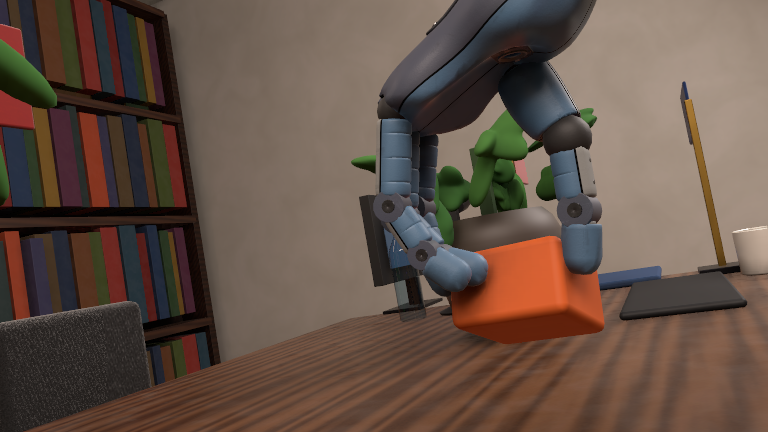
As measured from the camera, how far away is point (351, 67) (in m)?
4.057

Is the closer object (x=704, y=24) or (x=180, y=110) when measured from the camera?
(x=704, y=24)

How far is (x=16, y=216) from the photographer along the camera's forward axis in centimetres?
339.4

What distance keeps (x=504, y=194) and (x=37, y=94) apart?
942 mm

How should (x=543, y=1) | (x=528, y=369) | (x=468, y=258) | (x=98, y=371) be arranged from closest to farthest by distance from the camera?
(x=543, y=1)
(x=468, y=258)
(x=528, y=369)
(x=98, y=371)

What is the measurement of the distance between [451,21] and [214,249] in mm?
4468

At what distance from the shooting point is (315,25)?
163.83 inches

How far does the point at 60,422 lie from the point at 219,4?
157.81 inches

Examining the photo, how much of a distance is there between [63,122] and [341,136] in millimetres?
1612

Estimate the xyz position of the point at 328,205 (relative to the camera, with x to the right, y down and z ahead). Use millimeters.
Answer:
(-364, -69, 4135)

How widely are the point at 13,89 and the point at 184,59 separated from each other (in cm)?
451.8

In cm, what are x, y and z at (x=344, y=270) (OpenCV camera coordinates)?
(-25.6, 35.4, 409.1)

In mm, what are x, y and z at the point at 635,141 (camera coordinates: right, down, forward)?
(1344, -398, 3372)

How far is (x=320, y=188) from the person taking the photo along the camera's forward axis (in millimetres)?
4158

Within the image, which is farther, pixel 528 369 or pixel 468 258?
pixel 528 369

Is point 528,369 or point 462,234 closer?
point 528,369

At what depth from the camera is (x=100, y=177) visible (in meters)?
3.645

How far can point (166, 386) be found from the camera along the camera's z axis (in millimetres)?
1156

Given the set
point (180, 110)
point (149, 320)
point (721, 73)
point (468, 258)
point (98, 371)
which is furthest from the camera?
point (180, 110)

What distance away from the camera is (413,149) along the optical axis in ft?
0.864

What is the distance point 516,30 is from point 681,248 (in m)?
3.421

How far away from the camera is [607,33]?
342.4 cm

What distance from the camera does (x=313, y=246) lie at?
4.184 meters
